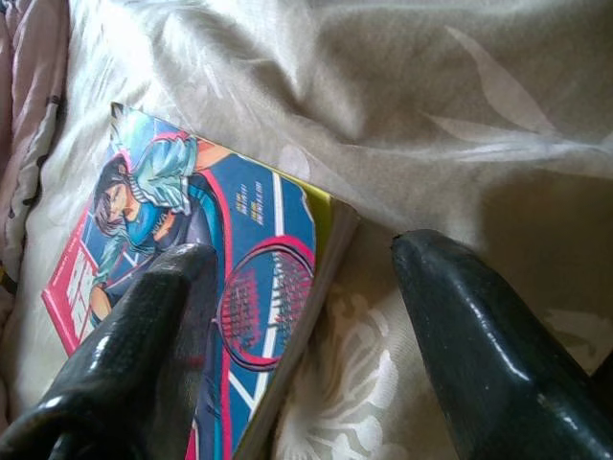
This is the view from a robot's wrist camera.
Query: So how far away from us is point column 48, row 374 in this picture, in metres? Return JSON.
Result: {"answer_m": 0.237}
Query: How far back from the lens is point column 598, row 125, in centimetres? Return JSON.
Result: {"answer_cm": 9.1}
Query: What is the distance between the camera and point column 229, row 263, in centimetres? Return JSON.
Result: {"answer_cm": 14.4}
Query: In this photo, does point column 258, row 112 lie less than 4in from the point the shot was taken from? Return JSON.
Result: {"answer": false}
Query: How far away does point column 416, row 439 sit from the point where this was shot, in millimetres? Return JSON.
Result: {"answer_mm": 105}
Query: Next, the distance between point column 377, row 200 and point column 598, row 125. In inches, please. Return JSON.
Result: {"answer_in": 2.2}
